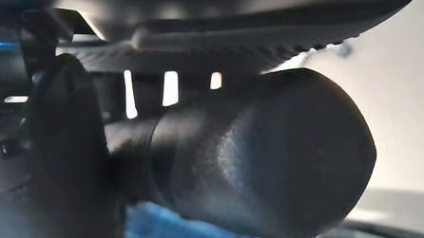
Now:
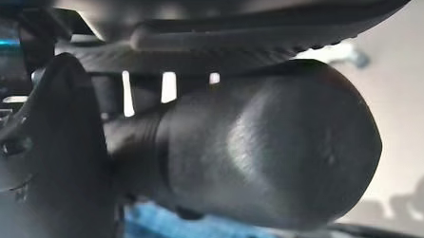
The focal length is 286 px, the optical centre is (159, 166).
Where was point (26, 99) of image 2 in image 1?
on the gripper
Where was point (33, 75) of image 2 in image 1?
on the gripper
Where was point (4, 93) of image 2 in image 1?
on the gripper
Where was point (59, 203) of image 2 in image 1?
on the gripper
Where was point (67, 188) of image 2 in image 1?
on the gripper
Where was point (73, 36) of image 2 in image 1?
on the gripper
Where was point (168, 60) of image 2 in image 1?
on the gripper
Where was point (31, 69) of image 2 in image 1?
on the gripper
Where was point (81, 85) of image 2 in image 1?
on the gripper
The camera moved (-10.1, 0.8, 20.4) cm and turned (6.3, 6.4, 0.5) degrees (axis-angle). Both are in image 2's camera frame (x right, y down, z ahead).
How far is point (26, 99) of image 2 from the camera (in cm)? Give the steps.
Match in image 1: it moves with the camera, so can't triangulate
Estimated depth ~ 5.8 cm
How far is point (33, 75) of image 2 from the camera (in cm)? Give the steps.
Match in image 1: it moves with the camera, so can't triangulate
Estimated depth ~ 5.8 cm
